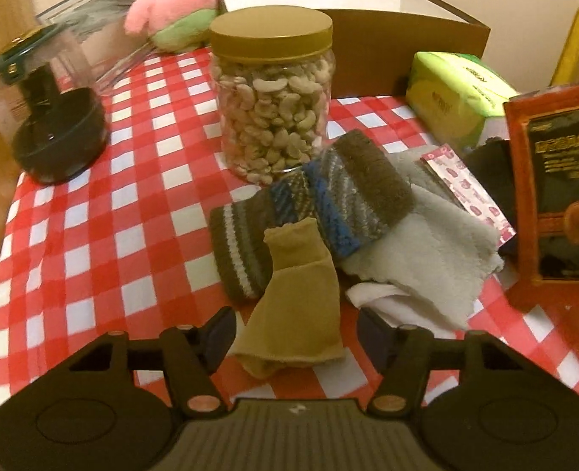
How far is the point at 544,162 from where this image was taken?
172 mm

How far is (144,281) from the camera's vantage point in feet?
0.745

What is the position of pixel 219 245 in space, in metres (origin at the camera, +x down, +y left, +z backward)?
(0.008, 0.052, -0.232)

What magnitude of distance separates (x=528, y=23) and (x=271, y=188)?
1331 millimetres

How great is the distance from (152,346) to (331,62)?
0.779 feet

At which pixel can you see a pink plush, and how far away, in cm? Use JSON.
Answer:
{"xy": [177, 0], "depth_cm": 37.9}

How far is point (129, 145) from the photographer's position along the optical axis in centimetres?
32.2

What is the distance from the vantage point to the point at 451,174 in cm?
21.2

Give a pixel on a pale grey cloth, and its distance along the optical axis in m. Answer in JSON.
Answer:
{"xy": [432, 256], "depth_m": 0.190}

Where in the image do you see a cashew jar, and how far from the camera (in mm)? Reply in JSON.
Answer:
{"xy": [273, 94], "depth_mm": 209}

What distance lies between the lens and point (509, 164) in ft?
0.676

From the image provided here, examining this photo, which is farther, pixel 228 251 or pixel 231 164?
pixel 231 164

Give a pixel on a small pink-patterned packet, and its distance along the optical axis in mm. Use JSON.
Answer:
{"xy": [467, 188], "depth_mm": 206}

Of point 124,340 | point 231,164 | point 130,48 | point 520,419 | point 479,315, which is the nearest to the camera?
point 520,419

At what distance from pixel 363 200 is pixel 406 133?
183 mm

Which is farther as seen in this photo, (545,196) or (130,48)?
(130,48)

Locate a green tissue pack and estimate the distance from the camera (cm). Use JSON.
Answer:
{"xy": [453, 86], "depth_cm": 26.3}

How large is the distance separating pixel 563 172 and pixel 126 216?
1.180ft

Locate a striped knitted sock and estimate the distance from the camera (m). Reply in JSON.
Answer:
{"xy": [317, 209], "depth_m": 0.211}

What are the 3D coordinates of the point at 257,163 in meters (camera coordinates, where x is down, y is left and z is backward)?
(-0.061, 0.028, -0.264)

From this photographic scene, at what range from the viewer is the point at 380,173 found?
0.664 ft

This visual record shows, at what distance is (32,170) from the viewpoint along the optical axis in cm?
25.4

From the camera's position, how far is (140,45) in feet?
1.454
